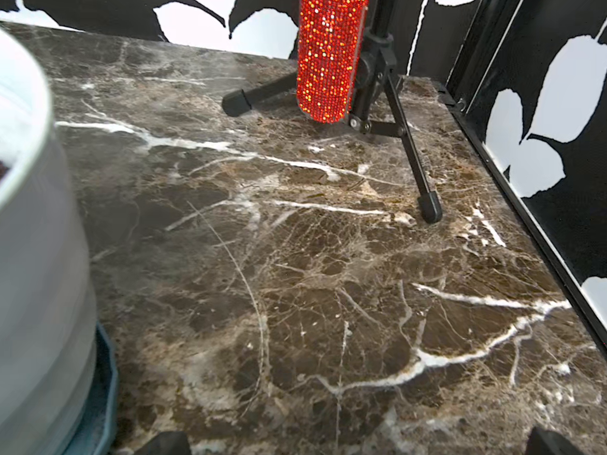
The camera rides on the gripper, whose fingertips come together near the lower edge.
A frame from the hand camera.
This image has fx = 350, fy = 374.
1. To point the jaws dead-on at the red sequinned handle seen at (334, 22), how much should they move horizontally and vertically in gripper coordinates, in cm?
left by 1.2 cm / up by 10.5 cm
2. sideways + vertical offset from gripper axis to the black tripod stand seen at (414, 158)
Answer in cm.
right by 4.4 cm / up by 2.6 cm
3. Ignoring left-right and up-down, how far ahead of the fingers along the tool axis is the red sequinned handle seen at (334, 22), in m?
0.159 m
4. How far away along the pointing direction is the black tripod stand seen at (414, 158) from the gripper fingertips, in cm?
19.7 cm
